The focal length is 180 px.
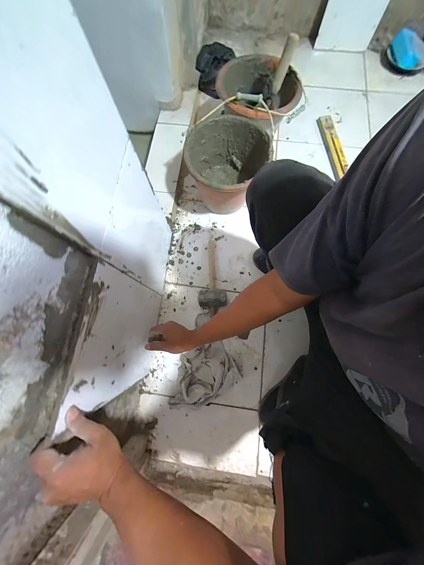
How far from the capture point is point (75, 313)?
273 millimetres

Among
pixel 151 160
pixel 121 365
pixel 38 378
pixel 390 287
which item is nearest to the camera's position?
pixel 390 287

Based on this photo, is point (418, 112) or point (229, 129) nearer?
point (418, 112)

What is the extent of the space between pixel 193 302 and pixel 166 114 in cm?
82.8

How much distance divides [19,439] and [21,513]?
0.106 metres

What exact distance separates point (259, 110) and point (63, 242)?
2.272 feet

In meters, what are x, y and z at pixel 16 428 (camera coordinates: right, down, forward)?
(-0.224, 0.167, 0.206)

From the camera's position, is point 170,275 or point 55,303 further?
point 170,275

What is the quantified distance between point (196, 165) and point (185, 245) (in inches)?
11.42

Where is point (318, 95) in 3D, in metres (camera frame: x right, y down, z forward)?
(0.510, -0.897, 0.863)

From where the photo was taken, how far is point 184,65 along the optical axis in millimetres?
753

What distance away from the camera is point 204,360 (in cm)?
55.5

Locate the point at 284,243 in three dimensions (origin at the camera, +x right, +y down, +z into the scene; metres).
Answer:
(0.117, -0.063, 0.290)

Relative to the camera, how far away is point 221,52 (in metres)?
0.801

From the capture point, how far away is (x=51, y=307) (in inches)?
9.17

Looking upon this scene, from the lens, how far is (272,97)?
677mm

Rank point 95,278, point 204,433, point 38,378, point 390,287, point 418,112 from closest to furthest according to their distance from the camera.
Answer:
point 418,112
point 390,287
point 38,378
point 95,278
point 204,433

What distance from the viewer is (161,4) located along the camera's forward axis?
22.16 inches

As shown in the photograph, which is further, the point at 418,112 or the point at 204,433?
the point at 204,433

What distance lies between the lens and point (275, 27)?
93.0 centimetres

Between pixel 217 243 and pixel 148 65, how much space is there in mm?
743

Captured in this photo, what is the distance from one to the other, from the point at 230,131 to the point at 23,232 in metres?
0.677

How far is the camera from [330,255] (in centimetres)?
21.4
